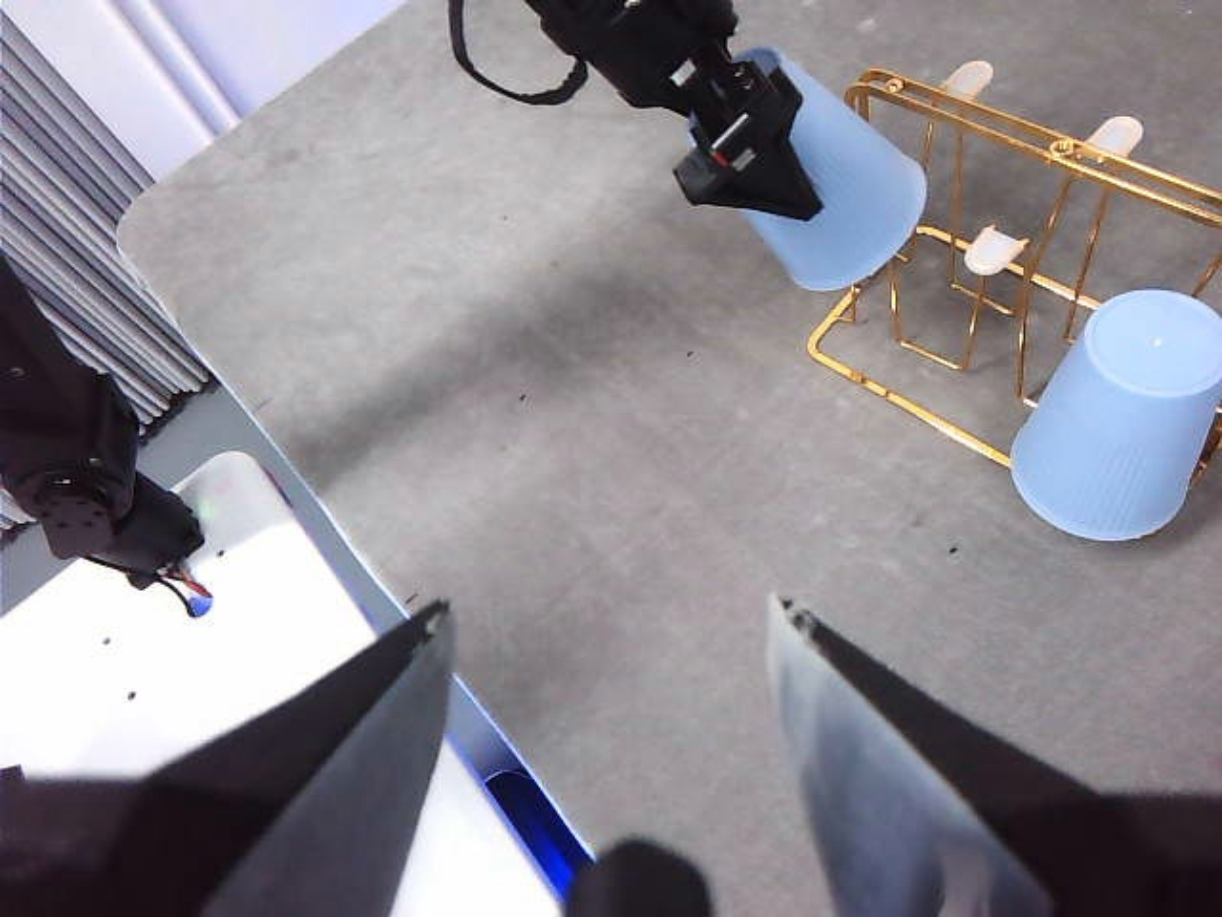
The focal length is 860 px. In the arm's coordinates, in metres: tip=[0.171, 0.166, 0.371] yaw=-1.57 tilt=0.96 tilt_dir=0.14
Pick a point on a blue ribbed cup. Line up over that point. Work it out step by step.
Blue ribbed cup: pixel (1104, 453)
Where the gripper would land: (761, 911)
Gap right in the picture ≈ 0.168 m
Gap up in the picture ≈ 0.168 m
Picture right, in the arm's axes = (cos(yaw), sin(yaw)) = (cos(-1.57), sin(-1.57)) = (0.001, -1.000)
Picture up, in the arm's axes = (-sin(yaw), cos(yaw)) = (1.000, 0.001)
Move = gap right · picture right + gap up · picture up = 0.168 · (0.001, -1.000) + 0.168 · (1.000, 0.001) = (0.168, -0.168) m
Target = tip + move = (0.171, 0.166) + (0.168, -0.168) = (0.339, -0.002) m
Length of the move = √(0.168² + (-0.168)²) = 0.238 m
Lined up already (within 0.02 m)? 0.238 ≥ 0.02, so no
